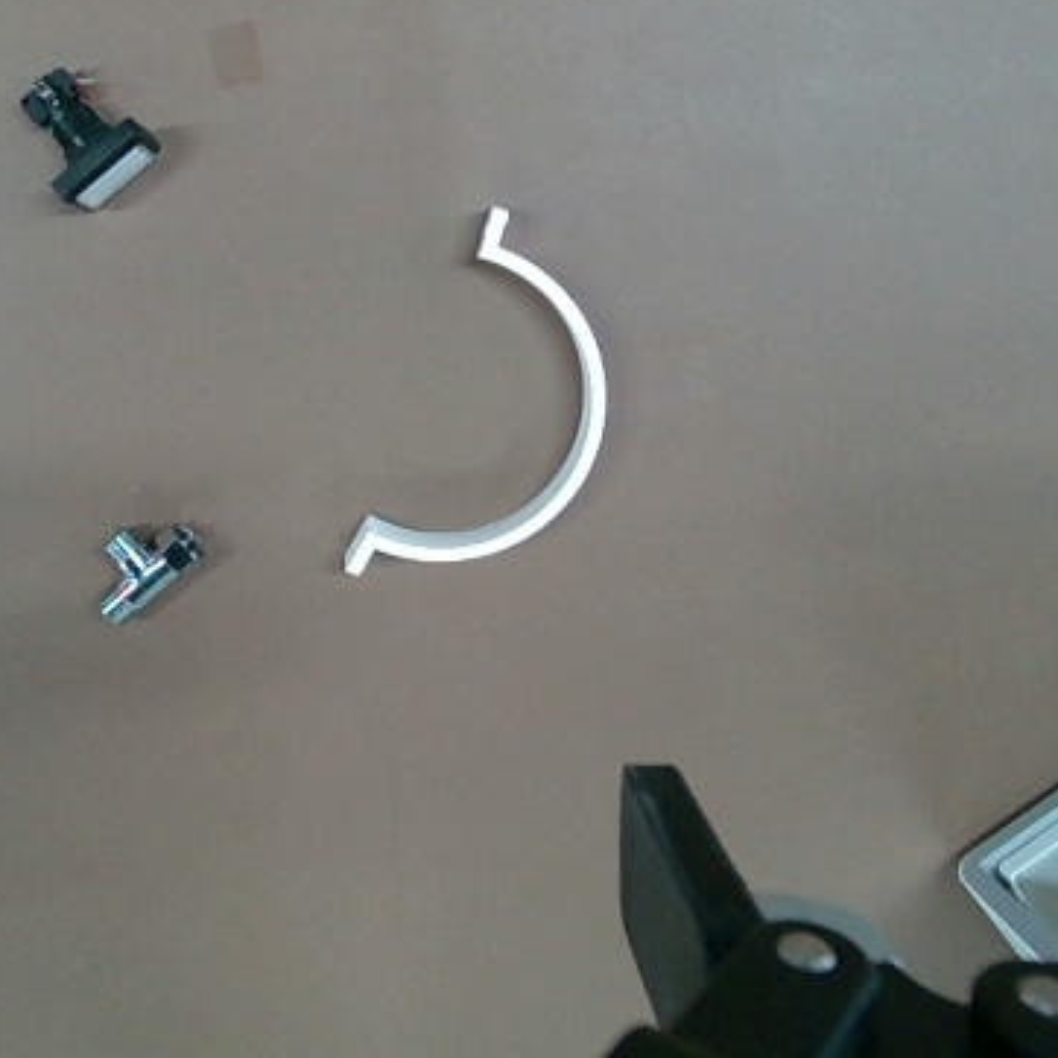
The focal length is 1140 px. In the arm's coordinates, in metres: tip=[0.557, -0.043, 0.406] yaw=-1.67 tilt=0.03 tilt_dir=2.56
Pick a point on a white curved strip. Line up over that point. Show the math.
White curved strip: pixel (378, 533)
Where the gripper would land: (358, 398)
Gap right in the picture ≈ 0.010 m
Gap up in the picture ≈ -0.066 m
Picture right, in the arm's axes = (cos(yaw), sin(yaw)) = (cos(-1.67), sin(-1.67)) = (-0.099, -0.995)
Picture up, in the arm's axes = (-sin(yaw), cos(yaw)) = (0.995, -0.099)
Move = gap right · picture right + gap up · picture up = 0.010 · (-0.099, -0.995) + (-0.066) · (0.995, -0.099) = (-0.067, -0.003) m
New position = tip + move = (0.557, -0.043) + (-0.067, -0.003) = (0.490, -0.046) m
Distance to move = √((-0.067)² + (-0.003)²) = 0.067 m
Lined up before the move (within 0.02 m)? 0.067 ≥ 0.02, so no
